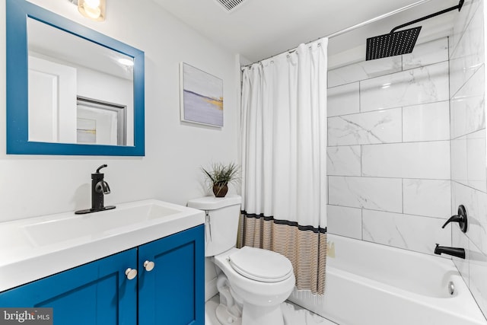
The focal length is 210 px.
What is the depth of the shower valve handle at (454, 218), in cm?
129.0
